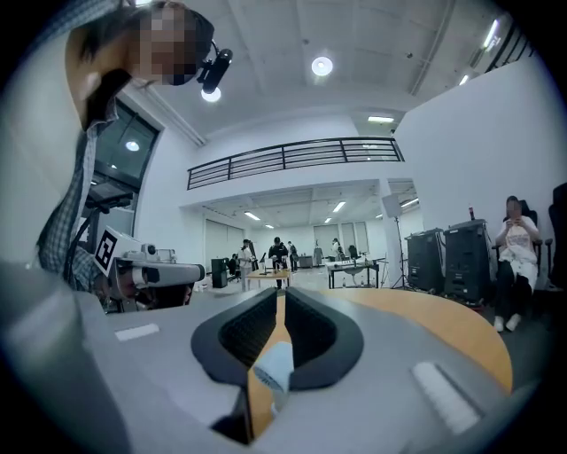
Depth difference? point (214, 278) vs. point (241, 147). Tell me briefly.

2.0 ft more distance.

Depth difference? point (225, 131) vs. point (303, 176). Tell me briefly.

2.2 ft more distance.

Depth difference? point (195, 227) vs. point (169, 227). Tell me briefly.

2.9 ft more distance.

What's the depth to point (220, 131)? Answer in a sentence.

I'd say 10.6 ft.

